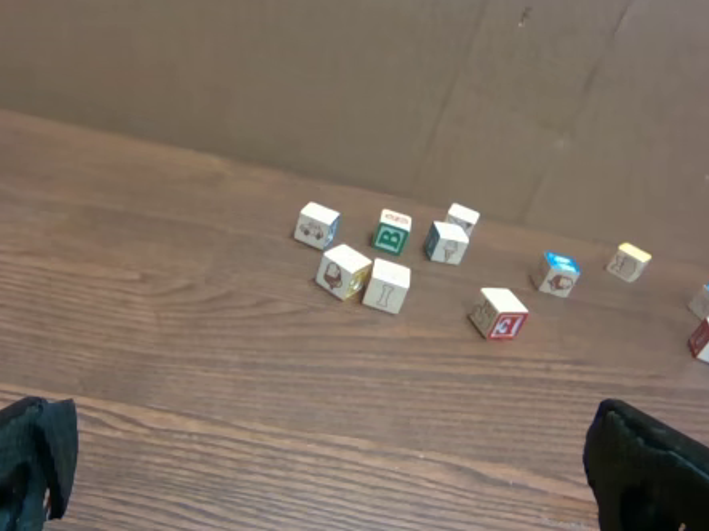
If the hand keeps moving straight where it points, how far until the fingertips are level with the hammer-print cube at <344, 267>? No need to be exact. -> 29 cm
If the hand keeps moving straight where it points, how far until the fingertips are level with the pale hammer-printed wooden cube at <391, 275>? No need to be exact. -> 29 cm
How far do the fingertips need to slide left or right to match up with the hammer-print cube at <344, 267>? No need to be exact. -> 3 cm right
What lateral correction lines the TCP up with the pale hammer-printed wooden cube at <391, 275>? No need to be exact. -> 6 cm right
